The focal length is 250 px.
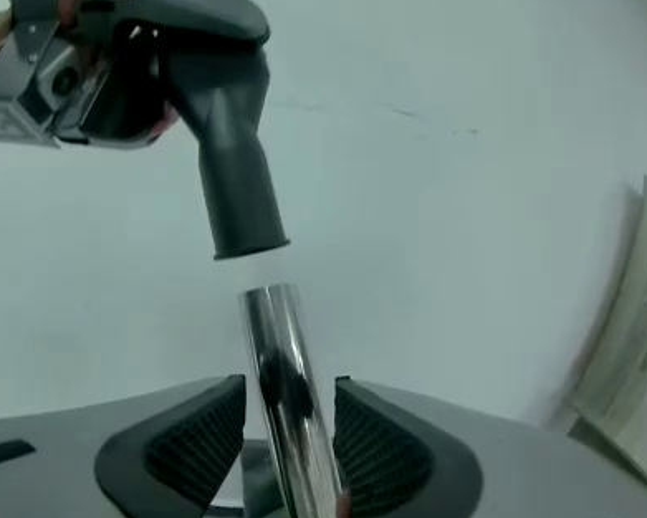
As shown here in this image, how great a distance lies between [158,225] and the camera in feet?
0.740

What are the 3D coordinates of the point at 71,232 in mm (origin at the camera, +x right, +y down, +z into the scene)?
(-290, -28, 204)

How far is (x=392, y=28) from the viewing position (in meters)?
0.242

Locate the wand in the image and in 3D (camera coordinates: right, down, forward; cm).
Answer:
(283, 386), at (-1.6, 5.5, 10.1)

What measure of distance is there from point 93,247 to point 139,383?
0.173m

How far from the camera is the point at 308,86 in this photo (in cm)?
24.9

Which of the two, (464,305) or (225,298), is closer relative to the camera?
(225,298)

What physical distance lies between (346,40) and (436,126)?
15.3cm

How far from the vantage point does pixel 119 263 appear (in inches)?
8.72

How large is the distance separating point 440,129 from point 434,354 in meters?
0.293

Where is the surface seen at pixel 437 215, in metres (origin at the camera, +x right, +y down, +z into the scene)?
(0.146, -0.053, 0.307)

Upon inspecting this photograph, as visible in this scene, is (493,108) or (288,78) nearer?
(288,78)

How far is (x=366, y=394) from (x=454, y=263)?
27.5 cm

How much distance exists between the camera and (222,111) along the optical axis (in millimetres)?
96

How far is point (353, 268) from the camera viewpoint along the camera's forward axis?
0.287m

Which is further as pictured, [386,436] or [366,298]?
[366,298]

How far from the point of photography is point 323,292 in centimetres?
27.8

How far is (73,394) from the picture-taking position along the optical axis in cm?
21.7
